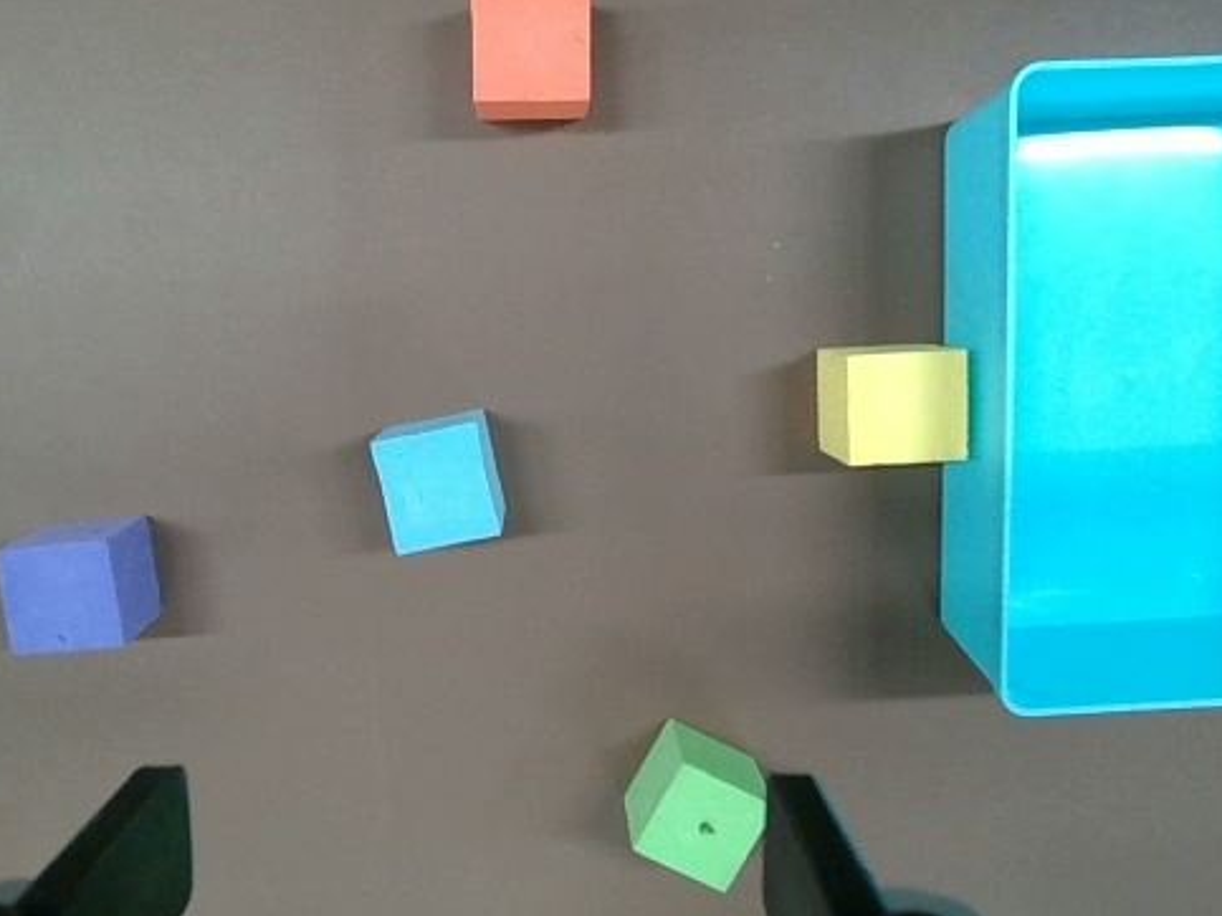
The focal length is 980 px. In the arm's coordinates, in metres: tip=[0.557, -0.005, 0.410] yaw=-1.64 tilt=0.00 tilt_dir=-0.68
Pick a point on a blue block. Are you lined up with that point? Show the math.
Blue block: at (433, 466)
Spot straight below the gripper: (525, 458)
Error right in the picture ≈ -0.047 m
Error up in the picture ≈ 0.005 m
Picture right, in the arm's axes = (cos(yaw), sin(yaw)) = (cos(-1.64), sin(-1.64)) = (-0.069, -0.998)
Picture up, in the arm's axes = (-sin(yaw), cos(yaw)) = (0.998, -0.069)
Move = error right × picture right + error up × picture up = -0.047 × (-0.069, -0.998) + 0.005 × (0.998, -0.069) = (0.008, 0.047) m
New position = tip + move = (0.557, -0.005) + (0.008, 0.047) = (0.565, 0.042) m
Length of the move = √(0.008² + 0.047²) = 0.048 m
Lined up (within 0.02 m)? 0.048 ≥ 0.02, so no
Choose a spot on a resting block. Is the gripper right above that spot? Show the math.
Resting block: at (699, 795)
Spot straight below the gripper: (525, 458)
Error right in the picture ≈ 0.096 m
Error up in the picture ≈ -0.184 m
Picture right, in the arm's axes = (cos(yaw), sin(yaw)) = (cos(-1.64), sin(-1.64)) = (-0.069, -0.998)
Picture up, in the arm's axes = (-sin(yaw), cos(yaw)) = (0.998, -0.069)
Move = error right × picture right + error up × picture up = 0.096 × (-0.069, -0.998) + (-0.184) × (0.998, -0.069) = (-0.190, -0.083) m
New position = tip + move = (0.557, -0.005) + (-0.190, -0.083) = (0.367, -0.088) m
Length of the move = √((-0.190)² + (-0.083)²) = 0.207 m
Lined up (within 0.02 m)? 0.207 ≥ 0.02, so no
